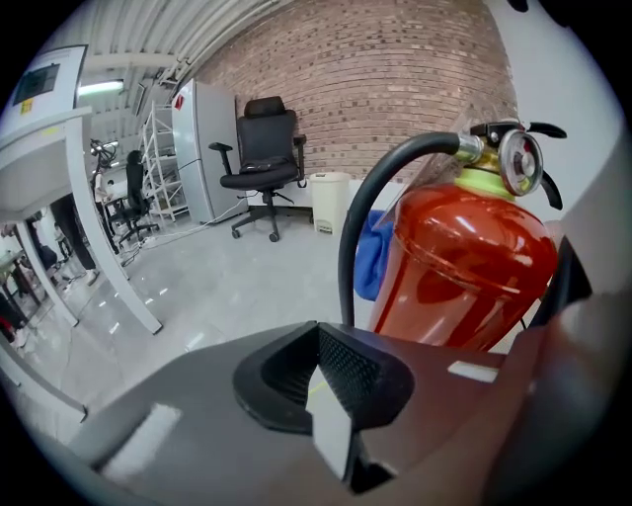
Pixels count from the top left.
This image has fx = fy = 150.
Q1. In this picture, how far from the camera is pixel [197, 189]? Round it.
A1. 1.21 meters.

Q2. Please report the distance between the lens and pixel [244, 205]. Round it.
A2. 1.68 meters.

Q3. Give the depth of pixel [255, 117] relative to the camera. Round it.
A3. 0.99 meters.

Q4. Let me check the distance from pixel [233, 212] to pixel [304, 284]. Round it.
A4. 1.41 meters.

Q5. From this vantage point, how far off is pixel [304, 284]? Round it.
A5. 0.61 meters.

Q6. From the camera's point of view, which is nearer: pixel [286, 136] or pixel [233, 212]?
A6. Pixel [286, 136].

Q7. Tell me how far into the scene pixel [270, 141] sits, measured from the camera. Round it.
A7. 1.07 meters.

